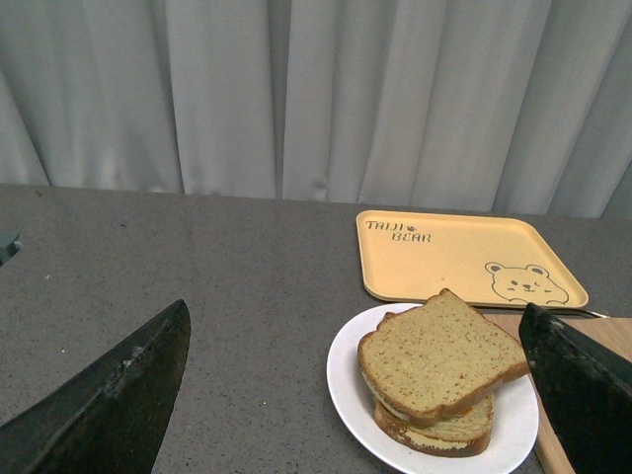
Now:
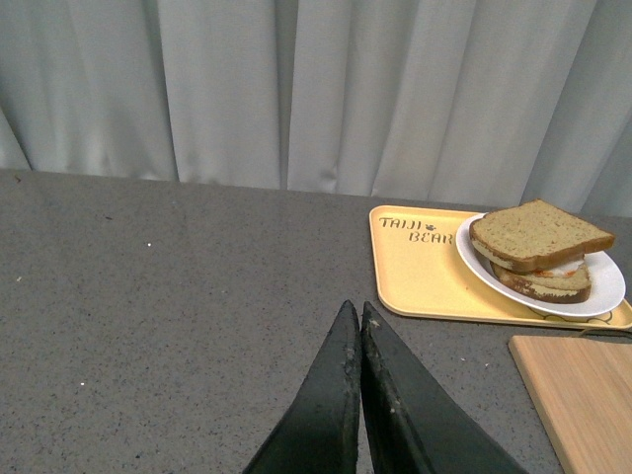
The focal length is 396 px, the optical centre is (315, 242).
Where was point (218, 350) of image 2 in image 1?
[225, 330]
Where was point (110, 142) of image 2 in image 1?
[122, 159]
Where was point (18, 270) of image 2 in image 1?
[45, 269]
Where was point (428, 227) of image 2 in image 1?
[409, 228]
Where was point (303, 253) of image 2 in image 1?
[298, 251]
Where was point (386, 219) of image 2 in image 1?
[372, 222]
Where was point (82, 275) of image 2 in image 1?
[102, 272]
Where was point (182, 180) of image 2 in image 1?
[187, 192]
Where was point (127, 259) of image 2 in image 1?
[142, 259]
